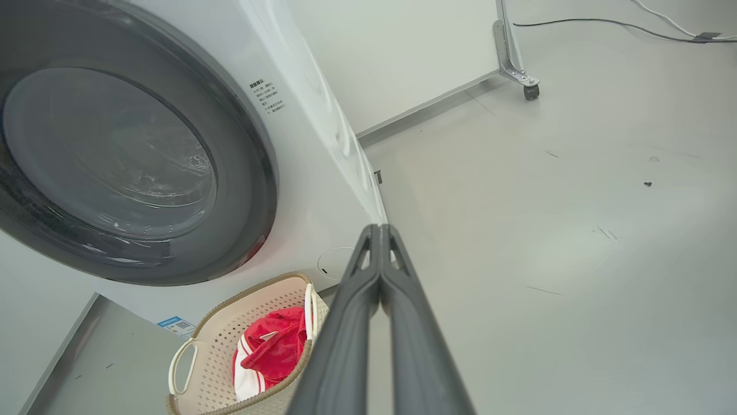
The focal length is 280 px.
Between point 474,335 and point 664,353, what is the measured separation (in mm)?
241

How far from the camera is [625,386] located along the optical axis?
33.7cm

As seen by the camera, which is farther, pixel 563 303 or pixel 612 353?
pixel 563 303

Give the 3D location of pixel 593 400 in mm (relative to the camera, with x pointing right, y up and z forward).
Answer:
(287, -245, 342)

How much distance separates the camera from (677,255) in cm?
40.7

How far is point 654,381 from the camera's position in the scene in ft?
1.072

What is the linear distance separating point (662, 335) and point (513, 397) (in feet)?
0.700

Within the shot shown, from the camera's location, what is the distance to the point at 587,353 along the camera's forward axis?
0.381 meters

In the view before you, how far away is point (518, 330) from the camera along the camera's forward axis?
0.442 m

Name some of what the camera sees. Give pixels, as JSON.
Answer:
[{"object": "basket", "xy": [190, 368]}]

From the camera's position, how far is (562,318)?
42.6cm

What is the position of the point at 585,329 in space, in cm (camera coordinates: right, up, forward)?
(31.8, -17.9, 40.2)

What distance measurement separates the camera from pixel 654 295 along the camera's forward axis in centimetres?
39.1

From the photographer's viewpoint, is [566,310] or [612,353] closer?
[612,353]

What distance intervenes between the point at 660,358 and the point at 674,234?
0.206 metres

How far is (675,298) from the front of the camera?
376 mm

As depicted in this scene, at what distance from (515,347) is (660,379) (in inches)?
6.69
